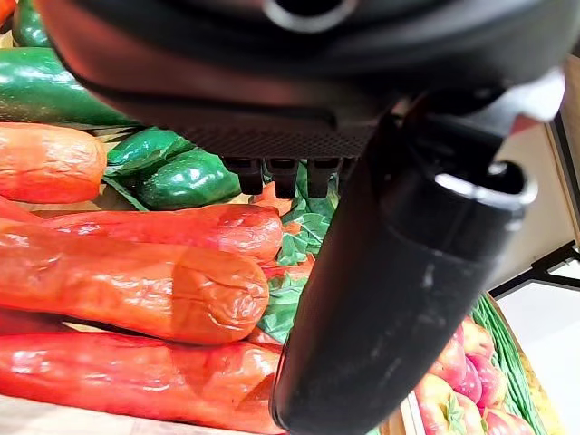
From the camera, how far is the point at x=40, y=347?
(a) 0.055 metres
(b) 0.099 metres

b

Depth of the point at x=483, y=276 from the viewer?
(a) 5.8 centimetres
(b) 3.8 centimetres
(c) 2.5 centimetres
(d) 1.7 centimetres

a

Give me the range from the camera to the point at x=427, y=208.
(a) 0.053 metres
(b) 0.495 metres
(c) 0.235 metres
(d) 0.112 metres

a

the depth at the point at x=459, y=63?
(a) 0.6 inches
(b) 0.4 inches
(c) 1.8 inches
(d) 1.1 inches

c

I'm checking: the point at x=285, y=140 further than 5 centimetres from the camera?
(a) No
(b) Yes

b

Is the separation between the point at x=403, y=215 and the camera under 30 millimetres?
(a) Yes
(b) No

b

